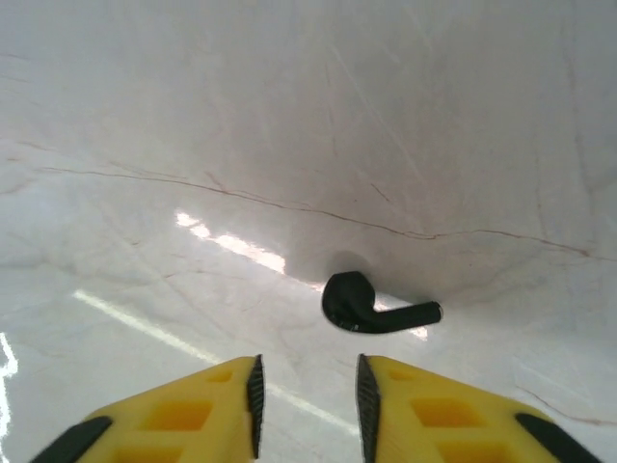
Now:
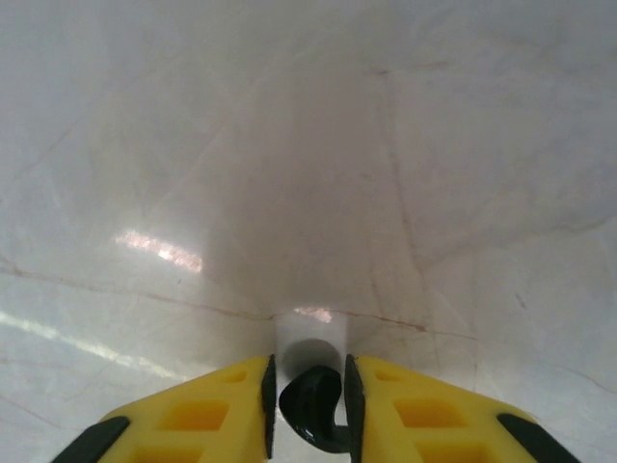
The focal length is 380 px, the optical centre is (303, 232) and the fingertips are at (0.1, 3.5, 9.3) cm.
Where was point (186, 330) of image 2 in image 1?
[355, 248]
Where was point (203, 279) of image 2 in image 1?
[377, 199]
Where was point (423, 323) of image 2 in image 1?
[587, 248]
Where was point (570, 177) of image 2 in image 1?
out of view
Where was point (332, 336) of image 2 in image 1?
[490, 258]
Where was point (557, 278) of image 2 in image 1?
out of view
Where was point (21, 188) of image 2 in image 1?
[239, 118]
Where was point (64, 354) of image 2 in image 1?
[246, 268]
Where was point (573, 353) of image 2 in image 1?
out of view
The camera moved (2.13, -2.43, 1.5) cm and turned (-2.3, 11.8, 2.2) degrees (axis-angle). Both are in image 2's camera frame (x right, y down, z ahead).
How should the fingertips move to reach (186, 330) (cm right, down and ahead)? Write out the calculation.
Match in image 1: (355, 248)
Lens distortion: small
Corrected for the turn = (355, 248) rotated by (2.3, -11.8, -2.2) degrees = (277, 232)
Disparity in y = 232 - 330 = -98 px
Pixels from centre = 232 - 232 = 0 px
Depth = (focal length × move down - pixels from centre × move ahead) / disparity = (380 × (-2.43) - 0 × 1.5) / (-98) = (-923.4 - 0) / (-98) = -923.4 / (-98) = 9.4 cm
Right of the camera = (x - centre x) × depth / focal length = (186 - 303) × 9.4 / 380 = -2.9 cm
Down from the camera = (y - centre y) × depth / focal length = (330 - 232) × 9.4 / 380 = 2.4 cm
From the fingertips = (right, down, depth) - fingertips = (-2.9, 2.4, 9.4) - (0.1, 3.5, 9.3) = (-3.0, -1.1, 0.1) cm
Between the fingers? maybe
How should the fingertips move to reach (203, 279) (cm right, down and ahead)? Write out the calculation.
Match in image 1: (377, 199)
Lens distortion: small
Corrected for the turn = (377, 199) rotated by (2.3, -11.8, -2.2) degrees = (296, 183)
Disparity in y = 183 - 279 = -96 px
Pixels from centre = 183 - 232 = -49 px
Depth = (focal length × move down - pixels from centre × move ahead) / disparity = (380 × (-2.43) - (-49) × 1.5) / (-96) = (-923.4 - (-73.5)) / (-96) = -849.9 / (-96) = 8.9 cm
Right of the camera = (x - centre x) × depth / focal length = (203 - 303) × 8.9 / 380 = -2.3 cm
Down from the camera = (y - centre y) × depth / focal length = (279 - 232) × 8.9 / 380 = 1.1 cm
From the fingertips = (right, down, depth) - fingertips = (-2.3, 1.1, 8.9) - (0.1, 3.5, 9.3) = (-2.4, -2.4, -0.4) cm
Between the fingers? no
